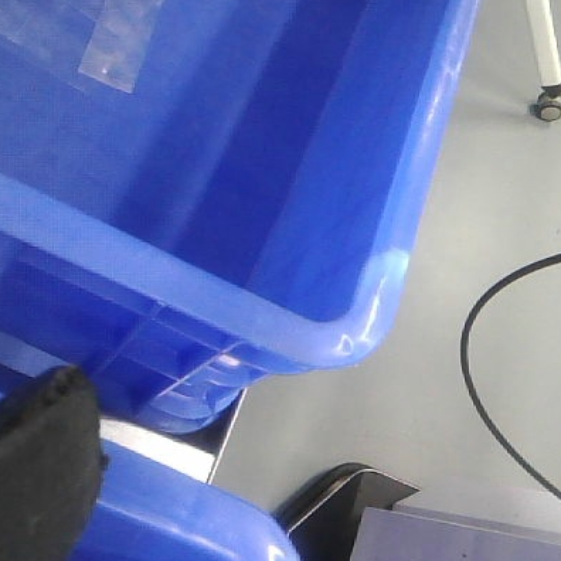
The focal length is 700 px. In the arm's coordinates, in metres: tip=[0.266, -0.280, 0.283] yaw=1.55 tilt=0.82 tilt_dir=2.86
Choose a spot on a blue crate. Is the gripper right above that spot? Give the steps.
Blue crate: at (166, 162)
Where the gripper would land: (257, 497)
Error right in the image ≈ -0.038 m
Error up in the image ≈ 0.179 m
Image right, in the arm's axes = (cos(yaw), sin(yaw)) = (cos(1.55), sin(1.55)) = (0.021, 1.000)
Image up, in the arm's axes = (-sin(yaw), cos(yaw)) = (-1.000, 0.021)
Move = error right · image right + error up · image up = -0.038 · (0.021, 1.000) + 0.179 · (-1.000, 0.021) = (-0.180, -0.034) m
Goal = tip + move = (0.266, -0.280) + (-0.180, -0.034) = (0.086, -0.314) m
Distance to move = √((-0.180)² + (-0.034)²) = 0.183 m
Lined up (within 0.02 m)? 0.183 ≥ 0.02, so no
